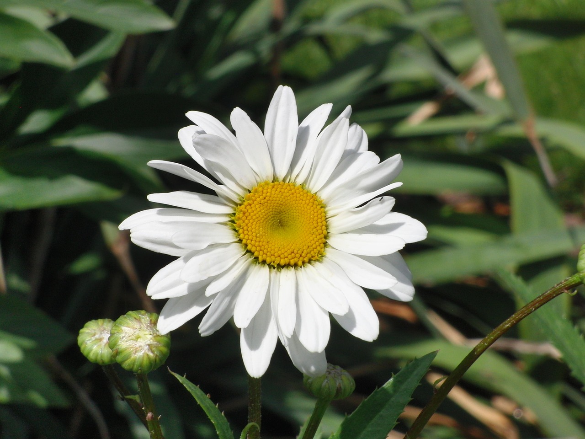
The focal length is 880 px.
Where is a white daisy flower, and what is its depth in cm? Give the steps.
Location: (279, 233)
Opposite edges: (122, 228), (424, 233)
Size in pixels = sqrt((424 - 122)^2 + (233 - 228)^2) = 302 px
Physical size ≈ 7.2 cm
Distance = focal length * physical size / size in pixels = 880 * 7.2 / 302 = 21.0 cm
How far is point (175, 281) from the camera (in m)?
0.199
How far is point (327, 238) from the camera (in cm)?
22.0
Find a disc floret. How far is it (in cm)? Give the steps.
Location: (282, 225)
Opposite edges: (240, 205), (324, 243)
Size in pixels = sqrt((324 - 240)^2 + (243 - 205)^2) = 92 px
Physical size ≈ 2.3 cm
Distance = focal length * physical size / size in pixels = 880 * 2.3 / 92 = 22.0 cm
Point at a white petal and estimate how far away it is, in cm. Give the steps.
Location: (161, 216)
Opposite edges: (118, 226), (207, 216)
Size in pixels = sqrt((207 - 118)^2 + (226 - 216)^2) = 90 px
Physical size ≈ 2.1 cm
Distance = focal length * physical size / size in pixels = 880 * 2.1 / 90 = 20.5 cm
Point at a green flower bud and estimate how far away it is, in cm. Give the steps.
Location: (139, 342)
Opposite edges: (123, 315), (154, 369)
Size in pixels = sqrt((154 - 123)^2 + (369 - 315)^2) = 62 px
Physical size ≈ 1.4 cm
Distance = focal length * physical size / size in pixels = 880 * 1.4 / 62 = 19.9 cm
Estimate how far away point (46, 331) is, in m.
0.283
